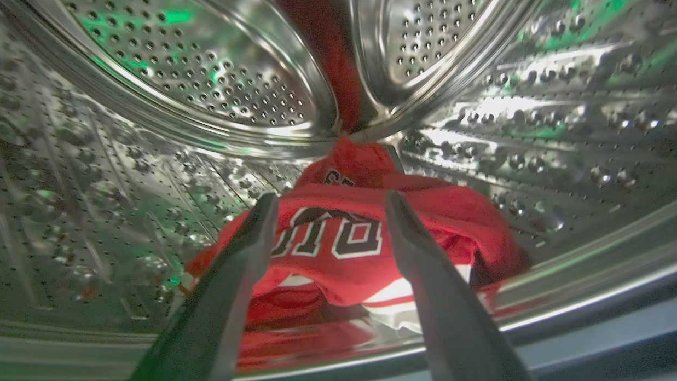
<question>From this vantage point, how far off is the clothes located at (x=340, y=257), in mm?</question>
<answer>138</answer>
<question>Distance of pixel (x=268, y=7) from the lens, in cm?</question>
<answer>26.0</answer>
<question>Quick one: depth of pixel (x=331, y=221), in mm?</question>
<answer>154</answer>
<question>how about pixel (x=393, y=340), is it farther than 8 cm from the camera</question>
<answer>Yes.</answer>
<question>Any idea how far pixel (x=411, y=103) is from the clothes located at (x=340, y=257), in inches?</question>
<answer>11.2</answer>
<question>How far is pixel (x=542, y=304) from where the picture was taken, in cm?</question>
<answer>13.6</answer>
